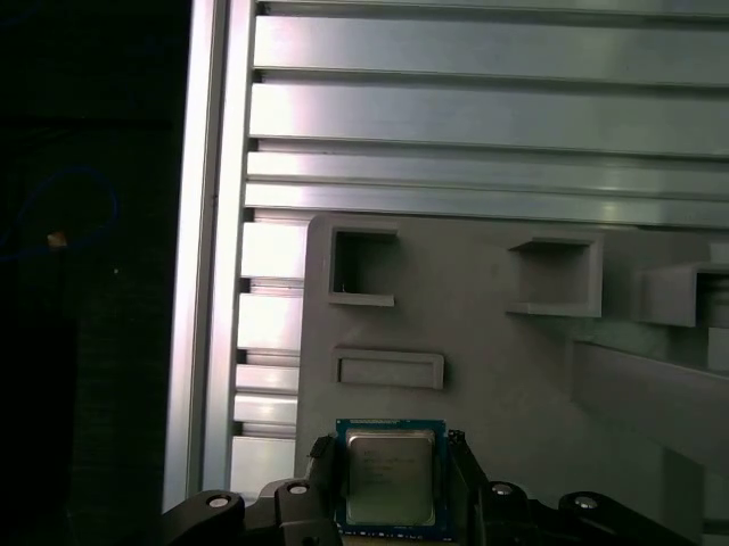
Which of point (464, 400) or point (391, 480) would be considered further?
point (464, 400)

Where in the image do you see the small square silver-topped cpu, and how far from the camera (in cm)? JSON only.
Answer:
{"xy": [387, 479], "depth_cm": 14.2}

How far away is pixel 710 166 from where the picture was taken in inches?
9.74

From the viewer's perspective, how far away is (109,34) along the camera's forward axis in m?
1.14

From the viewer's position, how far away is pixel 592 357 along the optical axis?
0.21 meters

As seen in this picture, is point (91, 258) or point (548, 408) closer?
point (548, 408)

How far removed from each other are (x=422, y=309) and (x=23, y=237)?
1.26 meters

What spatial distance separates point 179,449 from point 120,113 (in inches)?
45.16

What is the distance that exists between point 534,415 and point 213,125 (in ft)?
0.78

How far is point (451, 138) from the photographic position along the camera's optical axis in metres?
0.25

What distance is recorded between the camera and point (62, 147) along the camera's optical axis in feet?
3.72

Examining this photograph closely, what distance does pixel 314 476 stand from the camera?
0.12 meters

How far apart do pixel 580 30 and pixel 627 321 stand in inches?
6.47

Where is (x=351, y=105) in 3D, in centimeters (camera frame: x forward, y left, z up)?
(25.2, 0.8, 9.7)

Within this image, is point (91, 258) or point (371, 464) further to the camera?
point (91, 258)

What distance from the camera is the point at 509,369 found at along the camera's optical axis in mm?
239

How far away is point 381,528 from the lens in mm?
140

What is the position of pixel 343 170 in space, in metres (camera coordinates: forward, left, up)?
(0.252, 0.012, 0.061)
